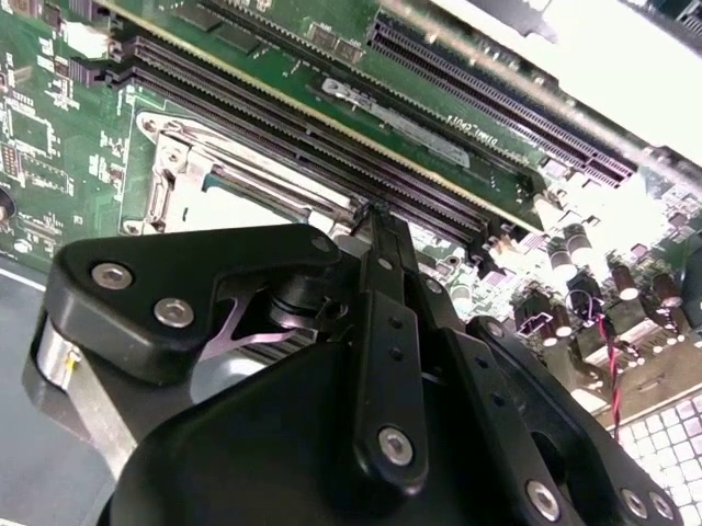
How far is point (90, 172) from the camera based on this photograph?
180mm

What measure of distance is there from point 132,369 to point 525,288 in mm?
156

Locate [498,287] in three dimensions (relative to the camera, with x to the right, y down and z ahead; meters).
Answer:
(0.063, 0.012, 0.183)

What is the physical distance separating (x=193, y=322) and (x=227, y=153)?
100mm

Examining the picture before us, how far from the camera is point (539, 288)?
18.1cm

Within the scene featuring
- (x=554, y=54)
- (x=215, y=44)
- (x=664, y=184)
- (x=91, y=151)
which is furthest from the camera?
(x=91, y=151)

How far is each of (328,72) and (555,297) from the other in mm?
128

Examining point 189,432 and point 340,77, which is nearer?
point 189,432

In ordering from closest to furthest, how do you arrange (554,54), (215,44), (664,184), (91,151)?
1. (554,54)
2. (215,44)
3. (664,184)
4. (91,151)

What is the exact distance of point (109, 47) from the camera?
0.127 metres

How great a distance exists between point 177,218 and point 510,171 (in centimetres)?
12.9

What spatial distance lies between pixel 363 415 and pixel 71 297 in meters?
0.049

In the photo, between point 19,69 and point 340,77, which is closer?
point 340,77

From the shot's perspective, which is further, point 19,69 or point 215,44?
point 19,69

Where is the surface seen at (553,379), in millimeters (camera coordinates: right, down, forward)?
(52, 31, 111)

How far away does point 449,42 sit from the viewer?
0.060m

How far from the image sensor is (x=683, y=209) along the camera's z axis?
147 mm

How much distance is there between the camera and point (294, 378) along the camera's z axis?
0.255 feet

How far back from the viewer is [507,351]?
0.115m

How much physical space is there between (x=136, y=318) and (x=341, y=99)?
80mm

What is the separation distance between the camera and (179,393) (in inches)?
2.89

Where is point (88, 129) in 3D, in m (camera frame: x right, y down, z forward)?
(-0.101, -0.050, 0.165)

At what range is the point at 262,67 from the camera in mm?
113
